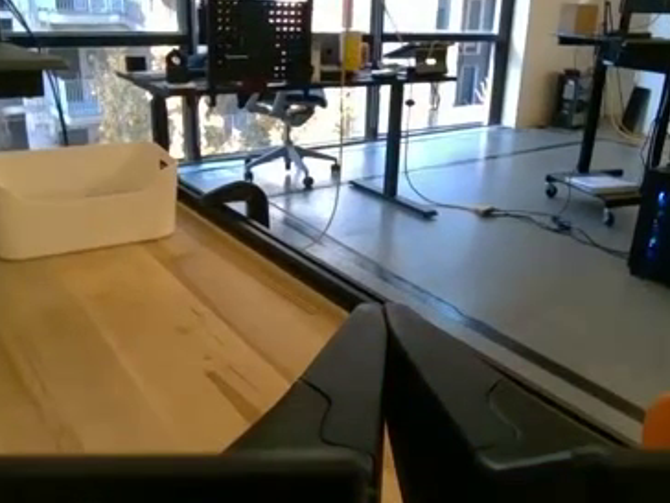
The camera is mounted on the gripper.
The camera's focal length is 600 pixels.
Can you estimate how far point (254,91) is from point (586,43) in meters? Answer: approximately 1.88 m
Please report the distance between the lens and point (659,175). (in meters) Answer: approximately 2.57 m
From point (52,365), how far is point (196,153) in meters? Answer: approximately 3.33 m
How much distance separates the camera from point (586,43) in meters? Answer: approximately 3.18 m
point (280,277) further than 0.3 m from cam
(Y/N) Answer: Y
Is point (161,424) set back farther from the camera than point (196,153)? (Y/N) Answer: N
